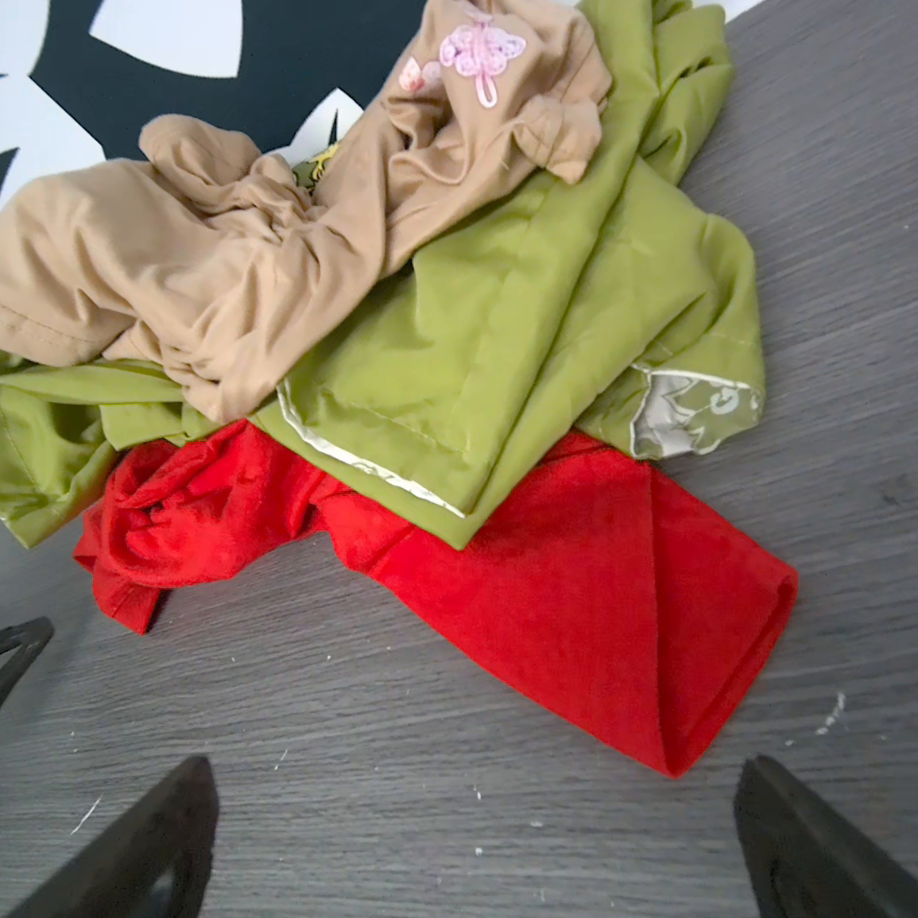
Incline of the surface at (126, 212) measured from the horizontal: 70°
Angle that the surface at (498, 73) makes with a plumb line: 56°
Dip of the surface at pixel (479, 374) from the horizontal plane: 14°
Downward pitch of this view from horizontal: 45°
